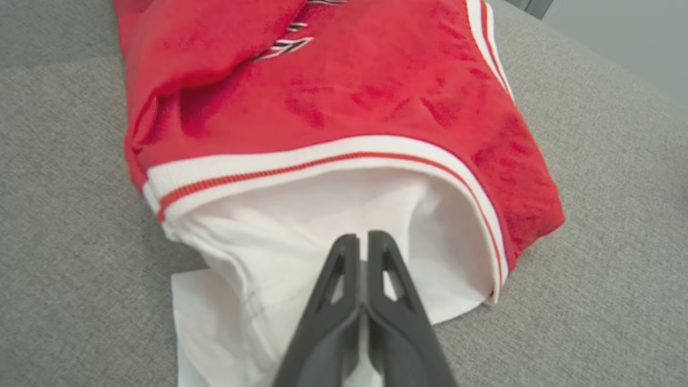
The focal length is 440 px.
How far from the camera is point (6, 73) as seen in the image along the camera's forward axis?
0.204 meters

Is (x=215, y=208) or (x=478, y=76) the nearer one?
(x=215, y=208)

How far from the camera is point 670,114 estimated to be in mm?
338

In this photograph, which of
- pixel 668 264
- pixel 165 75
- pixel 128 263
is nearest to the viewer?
pixel 165 75

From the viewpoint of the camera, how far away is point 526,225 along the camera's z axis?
0.582 ft

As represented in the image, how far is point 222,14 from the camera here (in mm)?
168

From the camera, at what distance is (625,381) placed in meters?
0.171

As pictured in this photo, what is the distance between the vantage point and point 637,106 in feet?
1.066

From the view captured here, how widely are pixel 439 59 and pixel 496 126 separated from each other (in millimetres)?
36

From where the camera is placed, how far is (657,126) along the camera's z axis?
312mm

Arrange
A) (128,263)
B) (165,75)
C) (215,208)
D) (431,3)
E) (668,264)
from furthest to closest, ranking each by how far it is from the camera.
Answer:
(668,264) > (431,3) > (128,263) > (165,75) > (215,208)

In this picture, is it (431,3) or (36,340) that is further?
(431,3)

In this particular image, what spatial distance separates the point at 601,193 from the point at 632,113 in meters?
0.117

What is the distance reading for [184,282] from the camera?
0.157 meters

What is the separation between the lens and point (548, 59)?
13.12 inches

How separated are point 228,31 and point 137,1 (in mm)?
95

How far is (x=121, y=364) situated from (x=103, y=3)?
0.658 feet

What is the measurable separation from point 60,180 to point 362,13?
14.1cm

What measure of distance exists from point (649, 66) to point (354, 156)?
695 mm

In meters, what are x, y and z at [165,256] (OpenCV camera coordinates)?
(-0.069, 0.025, 0.167)

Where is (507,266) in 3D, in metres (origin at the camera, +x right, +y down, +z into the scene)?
(0.067, 0.030, 0.176)

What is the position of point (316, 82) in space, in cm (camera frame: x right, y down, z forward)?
(-1.0, -3.9, 15.6)

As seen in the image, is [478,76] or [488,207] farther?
[478,76]
